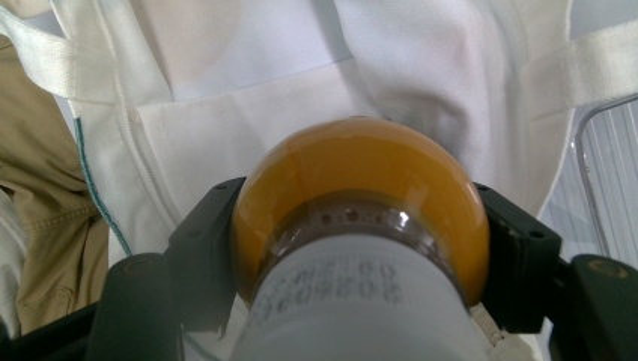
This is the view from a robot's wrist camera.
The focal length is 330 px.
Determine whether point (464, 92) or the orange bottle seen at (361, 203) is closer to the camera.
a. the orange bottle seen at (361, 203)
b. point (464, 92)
a
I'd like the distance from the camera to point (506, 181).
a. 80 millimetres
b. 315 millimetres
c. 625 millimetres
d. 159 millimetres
d
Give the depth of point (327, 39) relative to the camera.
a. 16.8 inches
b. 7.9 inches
b
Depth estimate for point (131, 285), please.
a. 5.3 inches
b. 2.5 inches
b
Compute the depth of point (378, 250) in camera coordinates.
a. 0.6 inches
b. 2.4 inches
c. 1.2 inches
b
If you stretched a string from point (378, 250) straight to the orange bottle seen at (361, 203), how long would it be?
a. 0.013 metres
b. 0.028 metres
a
